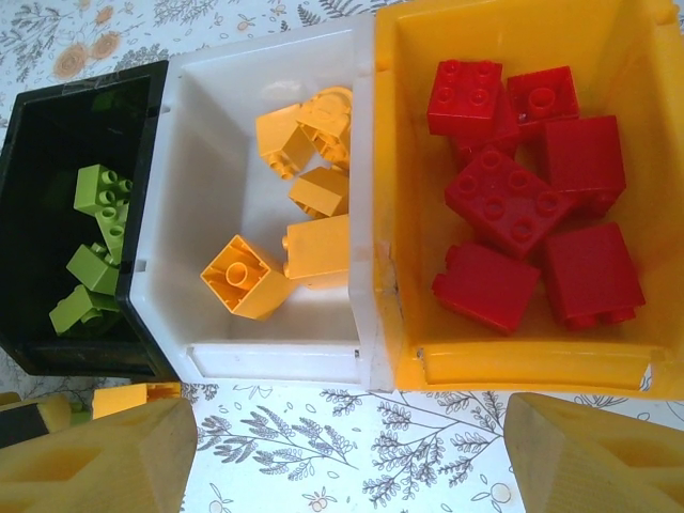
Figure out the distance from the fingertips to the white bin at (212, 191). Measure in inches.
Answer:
Close to 7.7 inches.
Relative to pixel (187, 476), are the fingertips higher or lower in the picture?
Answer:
The fingertips are higher in the picture.
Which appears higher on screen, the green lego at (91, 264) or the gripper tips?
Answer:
In the photo, the green lego at (91, 264) appears higher than the gripper tips.
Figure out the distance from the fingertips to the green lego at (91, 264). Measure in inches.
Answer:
Close to 9.8 inches.
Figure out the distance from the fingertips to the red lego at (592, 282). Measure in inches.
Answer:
Close to 5.6 inches.
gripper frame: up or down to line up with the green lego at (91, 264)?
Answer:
The gripper should go down.
